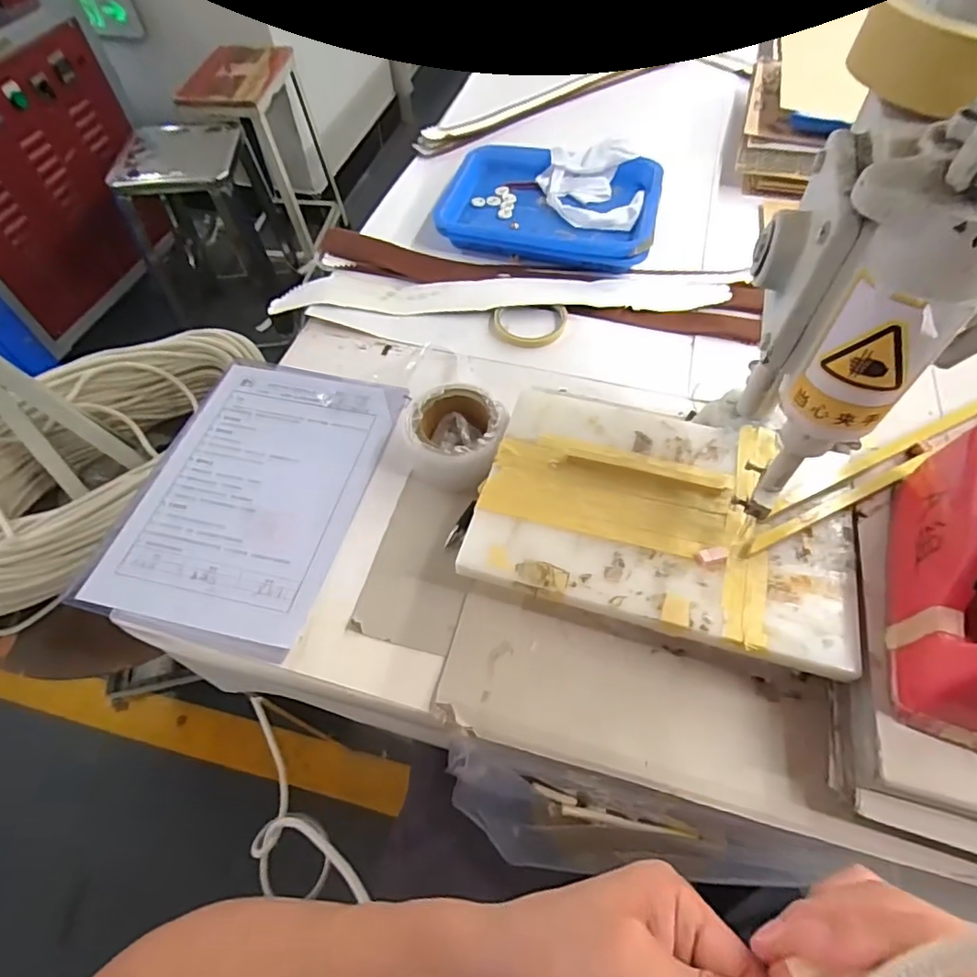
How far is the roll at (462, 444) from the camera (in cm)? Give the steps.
Opposite edges: (455, 384), (455, 492)
Actual size ≈ 10.8 cm
Size in pixels = 492 - 384 = 108 px
Focal length ≈ 560 px
Distance = focal length × actual size / size in pixels = 560 × 10.8 / 108 = 56.0 cm
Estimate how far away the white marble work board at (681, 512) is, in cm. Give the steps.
Opposite edges: (479, 486), (857, 591)
Actual size ≈ 32.7 cm
Size in pixels = √((857 - 479)² + (591 - 486)²) = 392 px
Distance = focal length × actual size / size in pixels = 560 × 32.7 / 392 = 46.7 cm
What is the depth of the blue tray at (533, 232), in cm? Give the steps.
Opposite edges: (437, 201), (656, 220)
Actual size ≈ 30.4 cm
Size in pixels = √((656 - 437)² + (220 - 201)²) = 220 px
Distance = focal length × actual size / size in pixels = 560 × 30.4 / 220 = 77.4 cm
